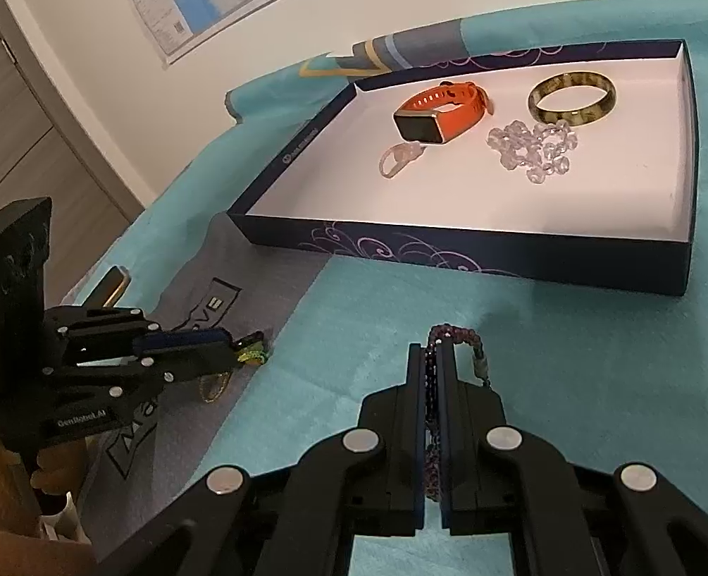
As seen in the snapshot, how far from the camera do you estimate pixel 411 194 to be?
26.5cm

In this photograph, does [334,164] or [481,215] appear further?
[334,164]

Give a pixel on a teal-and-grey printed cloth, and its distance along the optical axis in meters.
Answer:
[600,362], 0.141 meters

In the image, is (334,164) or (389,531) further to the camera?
(334,164)

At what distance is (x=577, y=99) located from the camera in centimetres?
24.2

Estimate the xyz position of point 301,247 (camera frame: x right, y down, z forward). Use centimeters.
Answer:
(-3.5, -2.7, 28.5)

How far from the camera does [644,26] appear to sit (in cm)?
23.0

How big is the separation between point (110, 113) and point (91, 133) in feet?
0.659

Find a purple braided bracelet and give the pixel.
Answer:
[459,333]

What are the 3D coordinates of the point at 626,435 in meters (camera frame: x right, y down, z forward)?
(0.089, 0.053, 0.119)

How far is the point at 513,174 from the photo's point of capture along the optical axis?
228mm

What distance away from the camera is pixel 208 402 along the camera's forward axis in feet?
0.787

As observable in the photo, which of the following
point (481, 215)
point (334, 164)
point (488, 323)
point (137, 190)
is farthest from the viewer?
point (137, 190)

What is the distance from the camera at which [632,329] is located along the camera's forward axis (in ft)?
0.461

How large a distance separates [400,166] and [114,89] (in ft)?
3.482

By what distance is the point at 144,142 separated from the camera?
3.607ft

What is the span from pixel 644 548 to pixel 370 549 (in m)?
0.119

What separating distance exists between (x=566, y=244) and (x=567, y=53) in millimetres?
188

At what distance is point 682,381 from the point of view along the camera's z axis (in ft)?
0.384
